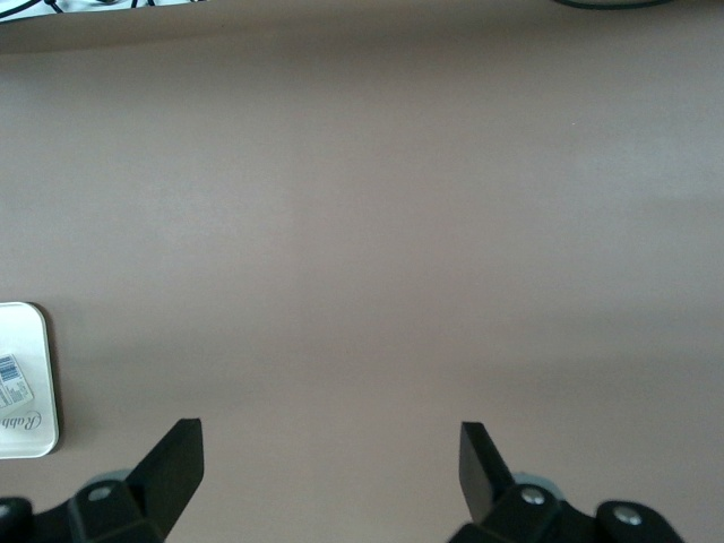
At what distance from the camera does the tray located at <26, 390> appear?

24.2 in from the camera.

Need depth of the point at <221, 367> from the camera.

Around 23.2 in.

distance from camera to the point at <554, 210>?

Somewhere near 21.2 in.

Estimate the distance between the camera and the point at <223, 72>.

I'd say 22.1 in.

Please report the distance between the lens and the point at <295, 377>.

The camera is 22.9 in from the point at <295, 377>.

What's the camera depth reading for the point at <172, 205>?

Somewhere near 22.8 in.

